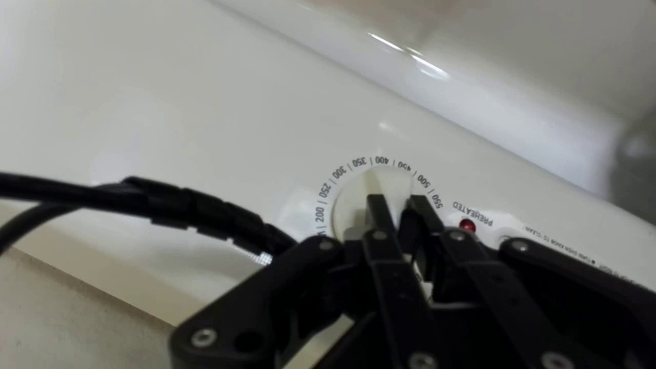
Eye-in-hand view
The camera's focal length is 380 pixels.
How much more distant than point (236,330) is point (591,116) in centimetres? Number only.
23.8
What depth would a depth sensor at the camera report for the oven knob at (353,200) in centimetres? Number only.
18.7
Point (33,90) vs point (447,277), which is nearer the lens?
point (447,277)
